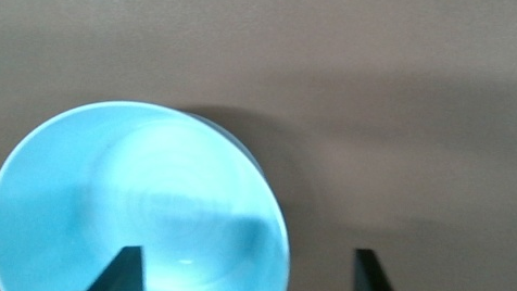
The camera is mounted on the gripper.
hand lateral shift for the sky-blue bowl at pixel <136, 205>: 5.6cm to the left
